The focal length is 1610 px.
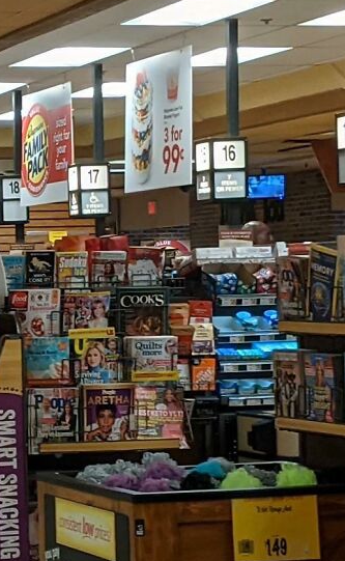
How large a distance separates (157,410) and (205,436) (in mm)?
2232

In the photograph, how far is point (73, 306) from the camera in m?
7.61

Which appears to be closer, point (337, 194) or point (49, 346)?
point (49, 346)

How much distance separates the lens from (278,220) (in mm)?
23416

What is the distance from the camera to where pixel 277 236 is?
77.2 ft

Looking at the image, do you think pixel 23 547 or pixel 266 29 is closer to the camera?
pixel 23 547

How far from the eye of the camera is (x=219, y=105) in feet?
57.8

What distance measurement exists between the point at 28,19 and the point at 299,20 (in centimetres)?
238

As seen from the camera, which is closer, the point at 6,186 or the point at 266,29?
the point at 266,29

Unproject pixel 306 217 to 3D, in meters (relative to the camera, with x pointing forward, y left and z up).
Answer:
(22.93, -1.90, 0.90)

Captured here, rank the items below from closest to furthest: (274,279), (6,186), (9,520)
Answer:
1. (9,520)
2. (274,279)
3. (6,186)

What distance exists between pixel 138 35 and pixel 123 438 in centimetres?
583

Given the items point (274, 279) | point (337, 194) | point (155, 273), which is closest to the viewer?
point (155, 273)

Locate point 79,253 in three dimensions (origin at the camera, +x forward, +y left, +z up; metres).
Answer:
(8.58, 0.50, 0.14)

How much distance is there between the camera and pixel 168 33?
12.5 metres

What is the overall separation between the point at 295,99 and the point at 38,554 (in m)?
9.32

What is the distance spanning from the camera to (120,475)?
5628mm

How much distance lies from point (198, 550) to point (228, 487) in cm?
25

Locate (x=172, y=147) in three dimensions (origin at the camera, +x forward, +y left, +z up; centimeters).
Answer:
(1173, 0, 97)

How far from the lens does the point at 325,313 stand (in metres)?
5.77

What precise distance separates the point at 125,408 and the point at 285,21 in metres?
5.32

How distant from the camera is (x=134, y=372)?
7574 millimetres

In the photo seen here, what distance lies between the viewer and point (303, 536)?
17.7 ft
